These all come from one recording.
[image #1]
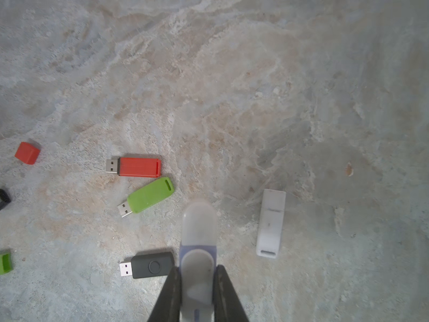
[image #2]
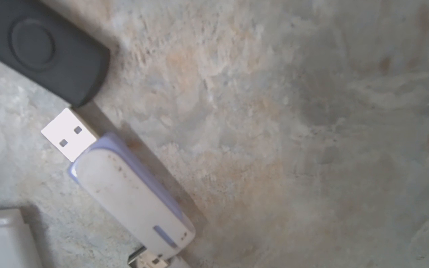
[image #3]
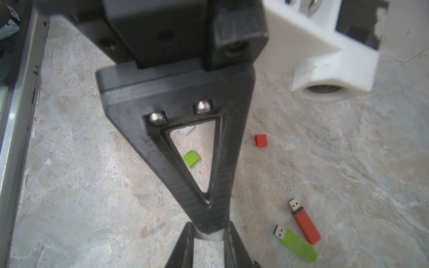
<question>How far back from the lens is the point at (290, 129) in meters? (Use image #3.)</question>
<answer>about 0.253m</answer>
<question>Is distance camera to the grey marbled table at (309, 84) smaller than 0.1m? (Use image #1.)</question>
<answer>no</answer>
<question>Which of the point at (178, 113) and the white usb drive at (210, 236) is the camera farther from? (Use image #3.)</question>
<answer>the white usb drive at (210, 236)</answer>
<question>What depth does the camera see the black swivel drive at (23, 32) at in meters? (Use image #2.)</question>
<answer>about 0.061m</answer>
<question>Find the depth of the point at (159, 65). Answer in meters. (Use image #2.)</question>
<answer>about 0.077m</answer>
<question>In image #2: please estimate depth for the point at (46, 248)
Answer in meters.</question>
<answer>about 0.084m</answer>
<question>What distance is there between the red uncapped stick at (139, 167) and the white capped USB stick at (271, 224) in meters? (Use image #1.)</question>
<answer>about 0.133m</answer>
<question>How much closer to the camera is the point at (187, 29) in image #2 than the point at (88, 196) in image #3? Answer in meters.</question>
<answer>0.111m</answer>
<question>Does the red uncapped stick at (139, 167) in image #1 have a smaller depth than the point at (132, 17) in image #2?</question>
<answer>no</answer>
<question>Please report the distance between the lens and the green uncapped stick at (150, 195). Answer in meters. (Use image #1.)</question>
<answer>about 0.167m</answer>
